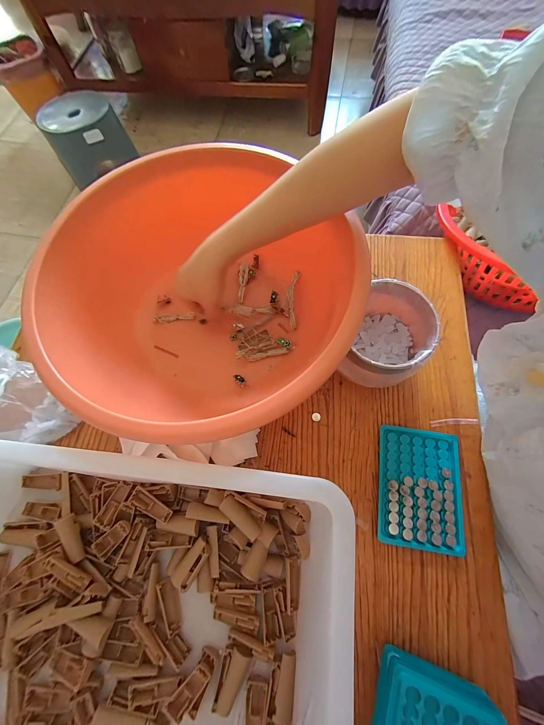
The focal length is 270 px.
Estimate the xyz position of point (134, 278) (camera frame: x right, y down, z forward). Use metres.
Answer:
(-0.195, -0.119, 0.382)

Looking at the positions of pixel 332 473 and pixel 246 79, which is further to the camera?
pixel 246 79

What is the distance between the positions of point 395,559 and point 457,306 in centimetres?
35.2

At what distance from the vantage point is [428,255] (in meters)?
0.436

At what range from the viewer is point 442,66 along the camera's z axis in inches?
6.95

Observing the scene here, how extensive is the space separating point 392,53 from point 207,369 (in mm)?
1206

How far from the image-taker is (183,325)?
41.0 cm

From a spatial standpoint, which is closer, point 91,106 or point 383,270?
point 383,270

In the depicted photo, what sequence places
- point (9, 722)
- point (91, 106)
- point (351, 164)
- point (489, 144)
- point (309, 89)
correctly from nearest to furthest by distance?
point (489, 144) < point (351, 164) < point (9, 722) < point (91, 106) < point (309, 89)

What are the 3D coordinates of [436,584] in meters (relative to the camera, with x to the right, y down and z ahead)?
(0.182, 0.246, 0.297)

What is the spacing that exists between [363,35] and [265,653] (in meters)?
2.711

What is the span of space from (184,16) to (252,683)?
1890 mm

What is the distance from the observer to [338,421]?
1.178 ft

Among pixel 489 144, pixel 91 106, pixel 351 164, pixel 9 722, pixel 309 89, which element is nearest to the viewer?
pixel 489 144

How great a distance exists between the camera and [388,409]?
362 millimetres

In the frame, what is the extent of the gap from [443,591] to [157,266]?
21.37 inches

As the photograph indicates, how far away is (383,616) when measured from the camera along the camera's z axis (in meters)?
0.289

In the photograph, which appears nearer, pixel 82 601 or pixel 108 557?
pixel 82 601

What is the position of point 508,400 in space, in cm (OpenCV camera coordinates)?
(19.8, 3.2, 22.4)

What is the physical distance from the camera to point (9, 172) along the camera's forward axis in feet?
4.151

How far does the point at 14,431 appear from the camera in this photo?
1.050 ft

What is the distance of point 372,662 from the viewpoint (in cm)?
27.6

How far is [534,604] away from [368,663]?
0.667 feet
